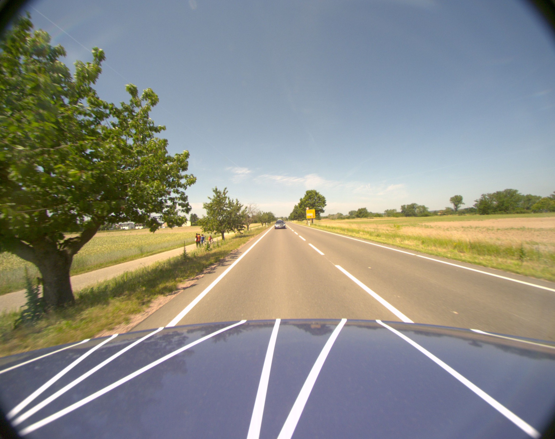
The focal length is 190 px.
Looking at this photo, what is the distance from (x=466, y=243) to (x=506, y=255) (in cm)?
169

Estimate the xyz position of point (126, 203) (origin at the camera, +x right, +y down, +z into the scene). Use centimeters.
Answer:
(-443, -52, 568)

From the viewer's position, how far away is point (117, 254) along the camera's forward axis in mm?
15056

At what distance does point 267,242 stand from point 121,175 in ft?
33.3

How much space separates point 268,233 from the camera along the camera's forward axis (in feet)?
76.9

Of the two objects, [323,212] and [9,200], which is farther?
[323,212]

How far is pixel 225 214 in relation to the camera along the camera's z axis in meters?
18.3

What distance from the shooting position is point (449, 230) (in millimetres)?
25055

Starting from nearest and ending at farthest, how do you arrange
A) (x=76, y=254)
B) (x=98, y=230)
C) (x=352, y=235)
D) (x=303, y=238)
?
(x=98, y=230) → (x=76, y=254) → (x=303, y=238) → (x=352, y=235)

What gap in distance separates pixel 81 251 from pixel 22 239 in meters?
2.27

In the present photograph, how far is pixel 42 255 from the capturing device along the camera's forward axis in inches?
186

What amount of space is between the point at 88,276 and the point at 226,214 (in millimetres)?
10143

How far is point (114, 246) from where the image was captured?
17.1 meters

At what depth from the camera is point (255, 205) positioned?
110 feet

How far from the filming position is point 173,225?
18.1ft

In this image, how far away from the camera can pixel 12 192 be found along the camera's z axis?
3358 mm

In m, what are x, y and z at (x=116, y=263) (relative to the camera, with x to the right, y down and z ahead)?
(-11.45, 2.97, 13.78)

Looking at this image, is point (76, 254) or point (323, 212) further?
point (323, 212)

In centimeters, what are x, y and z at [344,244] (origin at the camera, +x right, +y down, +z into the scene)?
(420, 141, 1237)

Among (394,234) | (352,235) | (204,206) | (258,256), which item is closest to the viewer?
(258,256)

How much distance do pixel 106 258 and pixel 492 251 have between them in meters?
21.8

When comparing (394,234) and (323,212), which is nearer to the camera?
(394,234)

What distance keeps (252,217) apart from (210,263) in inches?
1061
